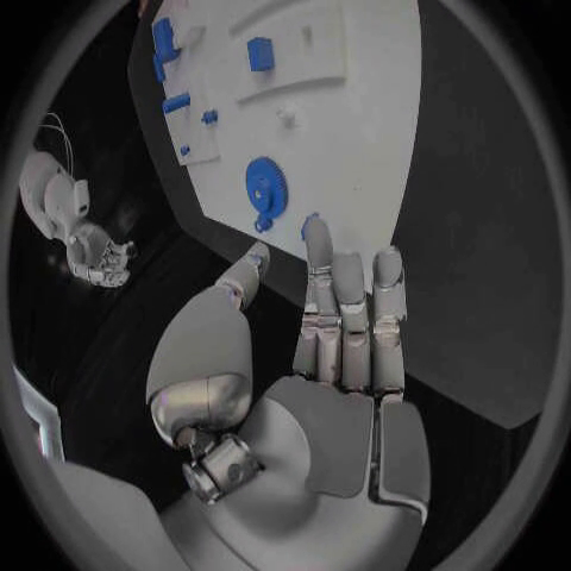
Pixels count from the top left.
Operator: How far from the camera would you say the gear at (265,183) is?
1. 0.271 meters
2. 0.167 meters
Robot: 2.
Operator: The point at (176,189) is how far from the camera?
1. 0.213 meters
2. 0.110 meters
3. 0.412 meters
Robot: 3.
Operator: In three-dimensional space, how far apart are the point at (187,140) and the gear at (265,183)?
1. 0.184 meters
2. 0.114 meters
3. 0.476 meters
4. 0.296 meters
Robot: 1.
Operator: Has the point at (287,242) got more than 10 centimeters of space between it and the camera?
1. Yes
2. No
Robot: 1.
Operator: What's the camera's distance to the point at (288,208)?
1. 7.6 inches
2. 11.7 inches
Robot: 1.
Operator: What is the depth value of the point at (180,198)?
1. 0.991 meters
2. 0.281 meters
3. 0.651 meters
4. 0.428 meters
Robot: 4.
